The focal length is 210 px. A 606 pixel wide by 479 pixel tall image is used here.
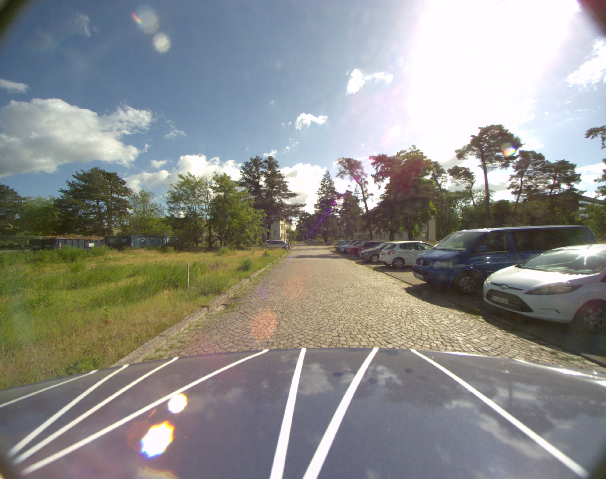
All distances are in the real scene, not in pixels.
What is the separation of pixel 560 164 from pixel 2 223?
134781 millimetres

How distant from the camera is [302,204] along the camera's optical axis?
50.5m

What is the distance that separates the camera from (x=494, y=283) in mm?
4779

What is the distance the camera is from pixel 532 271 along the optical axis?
16.4 feet

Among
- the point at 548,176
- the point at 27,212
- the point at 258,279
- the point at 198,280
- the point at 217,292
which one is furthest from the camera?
the point at 27,212

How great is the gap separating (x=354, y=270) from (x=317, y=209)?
2371 inches

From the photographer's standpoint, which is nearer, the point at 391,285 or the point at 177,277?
the point at 177,277

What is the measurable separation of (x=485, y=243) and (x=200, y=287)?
8.37 metres

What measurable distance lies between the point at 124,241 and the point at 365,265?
22.5 m

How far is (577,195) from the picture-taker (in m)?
39.9

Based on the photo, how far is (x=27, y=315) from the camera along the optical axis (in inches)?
169

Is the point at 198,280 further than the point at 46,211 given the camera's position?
No

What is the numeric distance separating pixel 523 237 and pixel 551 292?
3050 mm

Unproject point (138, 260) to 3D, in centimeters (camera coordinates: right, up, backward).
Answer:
(-1227, -139, -1579)

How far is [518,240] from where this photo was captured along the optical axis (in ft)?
19.9

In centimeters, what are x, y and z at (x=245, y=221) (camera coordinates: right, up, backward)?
(-754, 257, -2722)

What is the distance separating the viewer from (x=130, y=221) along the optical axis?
162 feet

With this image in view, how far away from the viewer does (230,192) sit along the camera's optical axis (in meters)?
27.5

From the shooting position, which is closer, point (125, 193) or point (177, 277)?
point (177, 277)

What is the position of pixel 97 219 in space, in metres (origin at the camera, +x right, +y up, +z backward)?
(-43.47, 4.70, -44.72)

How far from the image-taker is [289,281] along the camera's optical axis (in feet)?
28.4

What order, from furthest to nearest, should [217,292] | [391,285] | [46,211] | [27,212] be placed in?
[27,212] → [46,211] → [391,285] → [217,292]

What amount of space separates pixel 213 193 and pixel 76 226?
37633 mm
